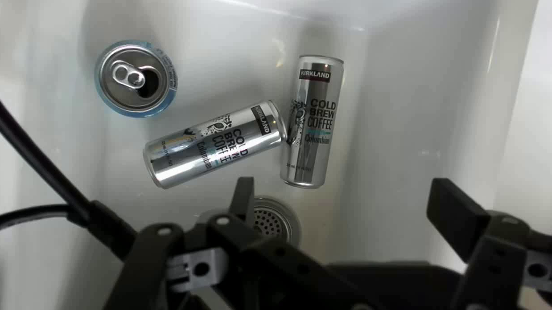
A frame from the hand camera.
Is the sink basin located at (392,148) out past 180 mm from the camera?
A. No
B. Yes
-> B. Yes
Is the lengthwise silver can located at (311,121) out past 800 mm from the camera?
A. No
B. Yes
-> A. No
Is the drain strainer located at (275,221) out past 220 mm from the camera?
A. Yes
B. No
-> A. Yes
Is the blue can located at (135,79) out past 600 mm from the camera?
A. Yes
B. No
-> B. No
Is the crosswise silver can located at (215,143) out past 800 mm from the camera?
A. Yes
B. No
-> B. No
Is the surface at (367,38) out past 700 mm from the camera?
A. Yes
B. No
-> B. No
